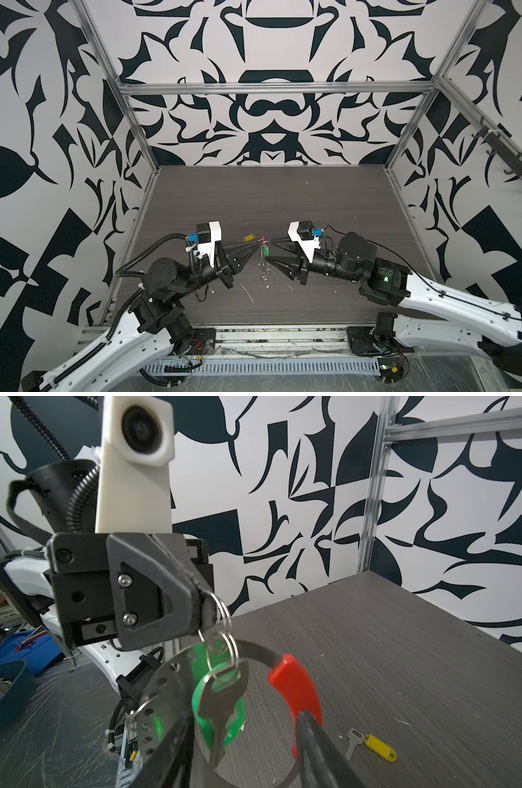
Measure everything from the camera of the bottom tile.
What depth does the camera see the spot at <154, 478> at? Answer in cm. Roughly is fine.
around 14 cm
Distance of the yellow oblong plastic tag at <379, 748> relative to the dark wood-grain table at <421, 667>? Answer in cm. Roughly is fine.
around 21 cm
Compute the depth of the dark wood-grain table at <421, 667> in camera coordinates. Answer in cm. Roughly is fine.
around 50 cm
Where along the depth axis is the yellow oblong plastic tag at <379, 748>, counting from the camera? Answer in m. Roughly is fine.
around 0.38 m
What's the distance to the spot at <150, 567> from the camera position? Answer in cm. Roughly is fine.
around 10 cm
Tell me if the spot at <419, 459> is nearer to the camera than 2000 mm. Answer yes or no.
yes
